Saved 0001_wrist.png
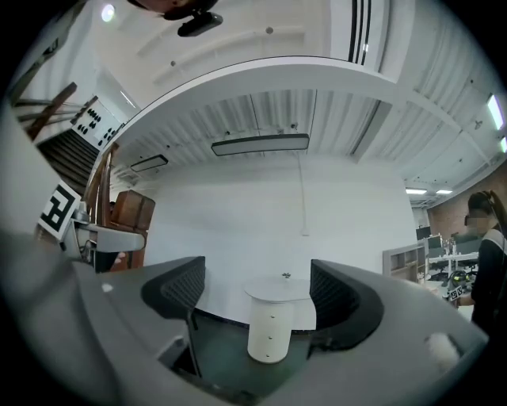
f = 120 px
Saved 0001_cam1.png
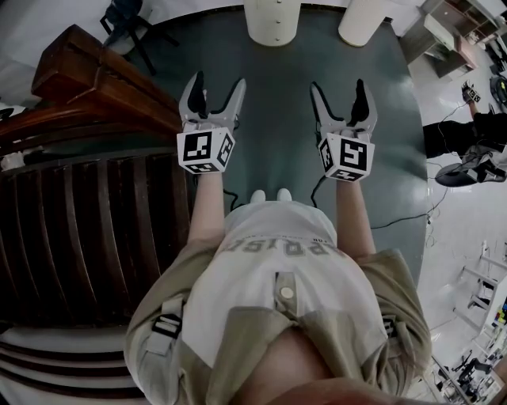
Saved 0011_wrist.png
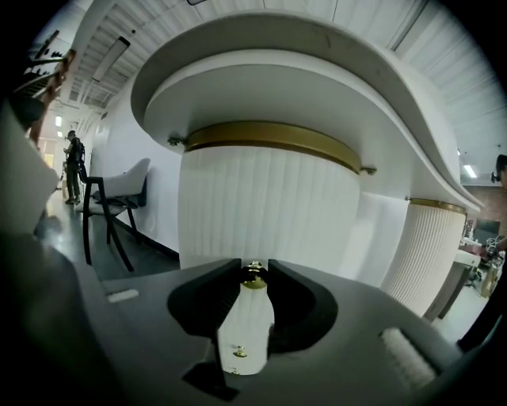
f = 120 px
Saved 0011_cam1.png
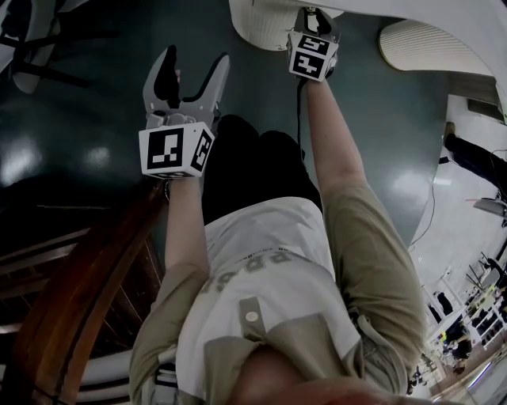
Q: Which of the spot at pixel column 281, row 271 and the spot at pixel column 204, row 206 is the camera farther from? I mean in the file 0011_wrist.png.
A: the spot at pixel column 204, row 206
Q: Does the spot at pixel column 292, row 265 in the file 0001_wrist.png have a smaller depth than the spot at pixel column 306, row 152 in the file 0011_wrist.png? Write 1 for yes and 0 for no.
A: 0
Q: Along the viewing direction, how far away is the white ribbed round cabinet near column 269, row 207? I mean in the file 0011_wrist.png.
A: roughly 0.10 m
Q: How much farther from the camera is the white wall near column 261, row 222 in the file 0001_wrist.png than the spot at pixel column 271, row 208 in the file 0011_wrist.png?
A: 1.42 m
